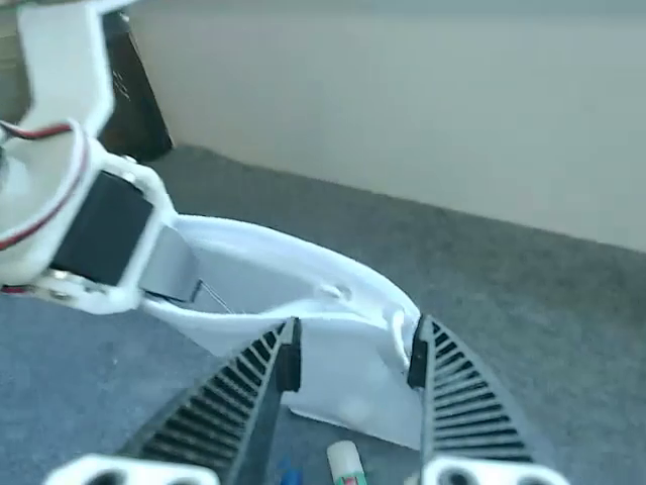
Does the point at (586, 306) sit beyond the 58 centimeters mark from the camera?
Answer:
No
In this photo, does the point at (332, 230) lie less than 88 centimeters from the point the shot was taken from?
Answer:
Yes
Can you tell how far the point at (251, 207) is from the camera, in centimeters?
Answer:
Approx. 55.4 centimeters
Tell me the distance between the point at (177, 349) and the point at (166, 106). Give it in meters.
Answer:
Approx. 0.428 meters
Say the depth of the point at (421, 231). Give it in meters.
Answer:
Approx. 0.483 meters
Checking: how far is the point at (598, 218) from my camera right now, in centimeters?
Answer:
Approx. 43.1 centimeters
